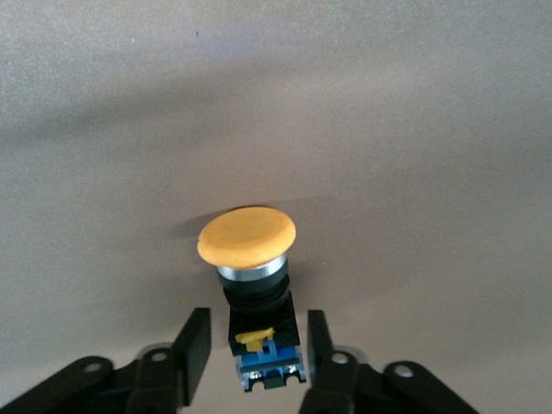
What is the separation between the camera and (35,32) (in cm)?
11.8

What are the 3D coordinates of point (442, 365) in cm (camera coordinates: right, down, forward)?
(10.0, 9.5, 20.8)

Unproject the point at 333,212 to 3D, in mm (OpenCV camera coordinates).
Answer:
(25, 2, 156)

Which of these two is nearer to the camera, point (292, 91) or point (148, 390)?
point (148, 390)

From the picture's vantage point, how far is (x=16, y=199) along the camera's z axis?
0.144m

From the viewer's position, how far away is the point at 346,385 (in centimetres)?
9.8

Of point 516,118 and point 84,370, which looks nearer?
point 84,370

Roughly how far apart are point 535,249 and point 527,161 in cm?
5.1

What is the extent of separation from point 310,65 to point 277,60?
1.2 centimetres

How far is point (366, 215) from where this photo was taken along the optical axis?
0.519ft

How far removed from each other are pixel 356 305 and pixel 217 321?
0.237 ft

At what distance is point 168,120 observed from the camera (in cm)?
13.4

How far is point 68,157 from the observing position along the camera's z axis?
138mm

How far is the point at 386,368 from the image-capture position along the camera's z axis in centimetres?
11.0

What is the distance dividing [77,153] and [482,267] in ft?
0.634

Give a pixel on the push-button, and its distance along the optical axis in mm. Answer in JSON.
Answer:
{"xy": [251, 277], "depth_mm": 130}

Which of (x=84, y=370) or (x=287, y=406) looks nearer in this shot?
(x=84, y=370)

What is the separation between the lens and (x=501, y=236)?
0.552 ft
